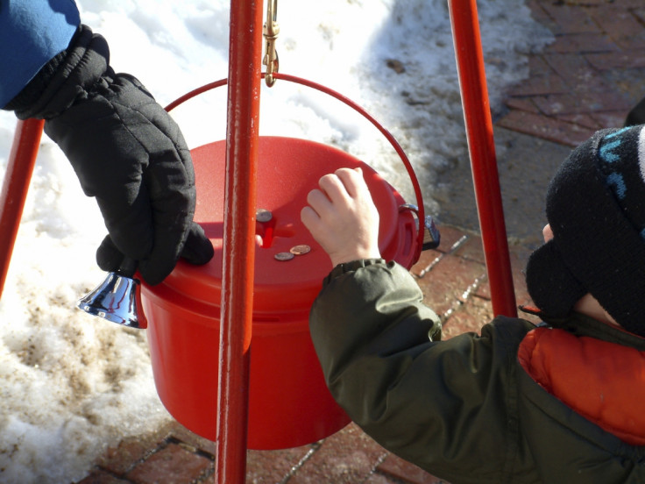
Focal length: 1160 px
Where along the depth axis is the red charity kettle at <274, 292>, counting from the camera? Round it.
43 inches
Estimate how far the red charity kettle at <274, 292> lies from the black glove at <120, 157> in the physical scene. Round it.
8 inches
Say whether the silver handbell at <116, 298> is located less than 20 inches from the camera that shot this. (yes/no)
No
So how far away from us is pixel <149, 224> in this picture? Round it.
42 inches
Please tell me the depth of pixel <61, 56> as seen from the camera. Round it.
40 inches
